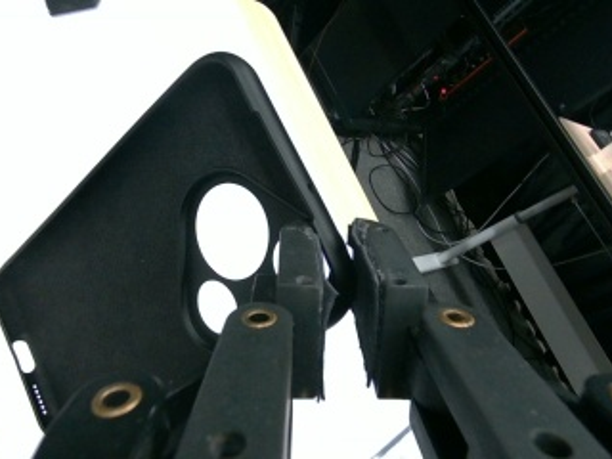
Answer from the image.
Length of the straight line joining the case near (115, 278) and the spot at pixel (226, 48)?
0.40 metres

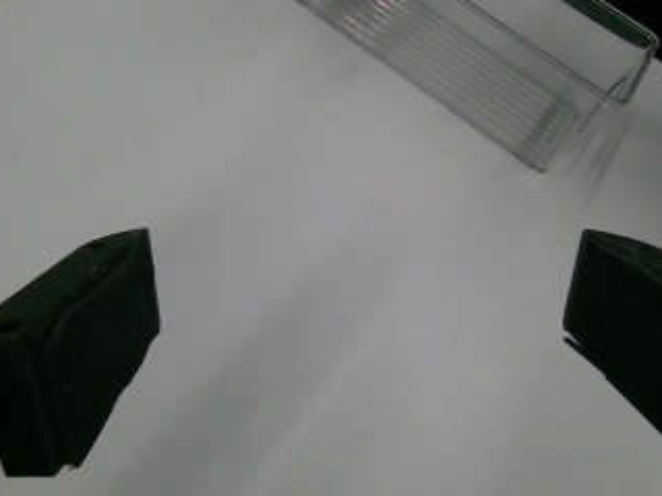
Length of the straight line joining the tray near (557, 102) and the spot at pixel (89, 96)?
0.31 metres

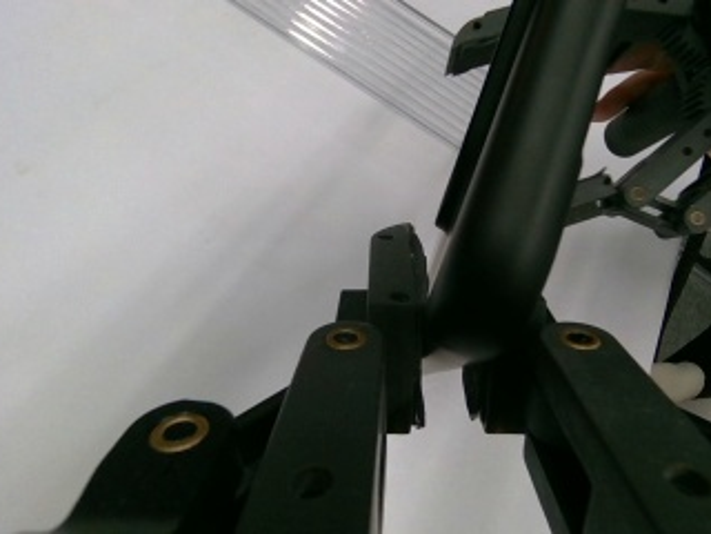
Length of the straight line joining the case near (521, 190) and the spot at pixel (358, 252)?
0.21 metres

